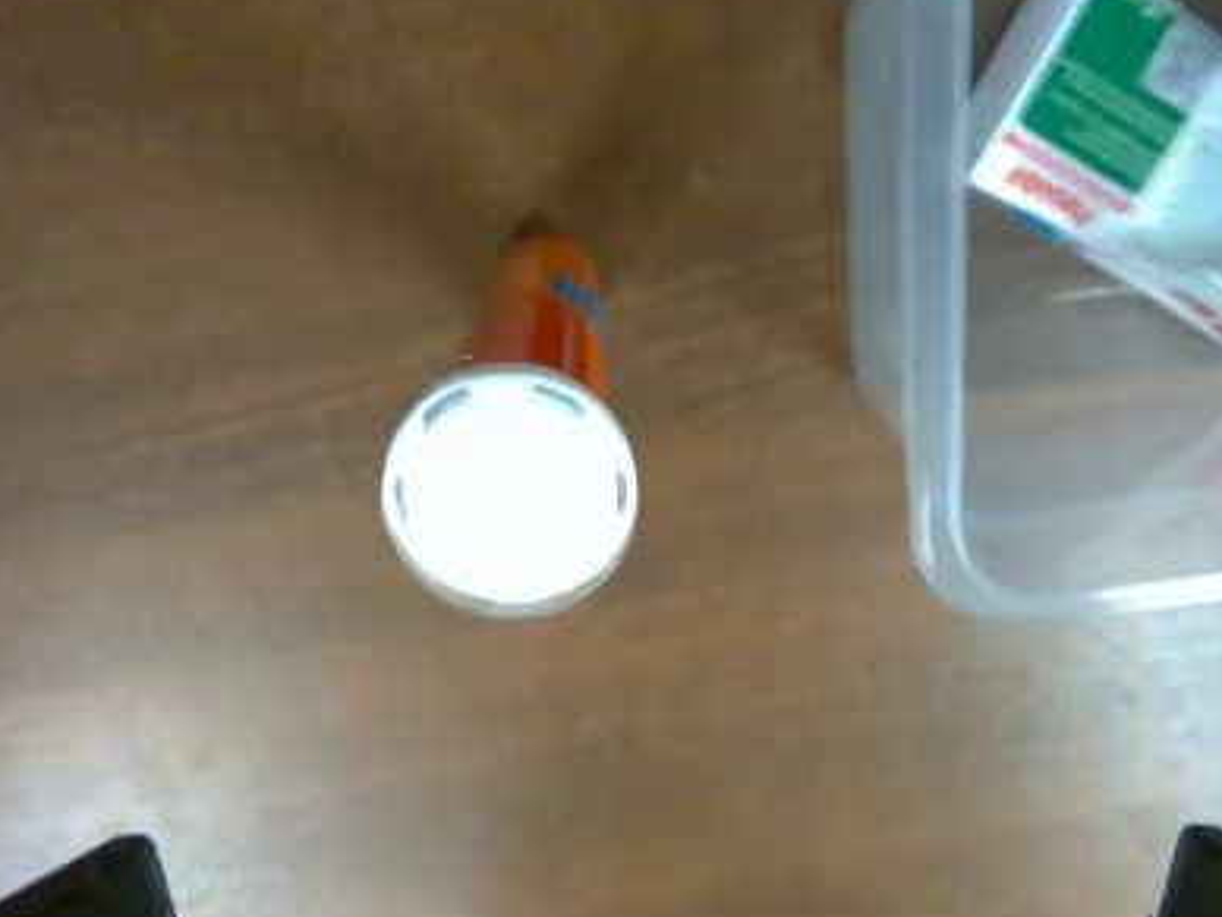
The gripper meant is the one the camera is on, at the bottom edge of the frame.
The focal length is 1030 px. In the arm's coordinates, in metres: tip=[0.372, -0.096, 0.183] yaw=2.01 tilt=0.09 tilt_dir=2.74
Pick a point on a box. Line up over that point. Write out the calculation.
Box: pixel (1179, 159)
Spot straight below the gripper: (628, 370)
Gap right in the picture ≈ 0.122 m
Gap up in the picture ≈ 0.057 m
Picture right, in the arm's axes = (cos(yaw), sin(yaw)) = (cos(2.01), sin(2.01)) = (-0.425, 0.905)
Picture up, in the arm's axes = (-sin(yaw), cos(yaw)) = (-0.905, -0.425)
Move = gap right × picture right + gap up × picture up = 0.122 × (-0.425, 0.905) + 0.057 × (-0.905, -0.425) = (-0.103, 0.086) m
Target = tip + move = (0.372, -0.096) + (-0.103, 0.086) = (0.269, -0.010) m
Distance to move = √((-0.103)² + 0.086²) = 0.134 m
Already lined up (within 0.02 m)? 0.134 ≥ 0.02, so no
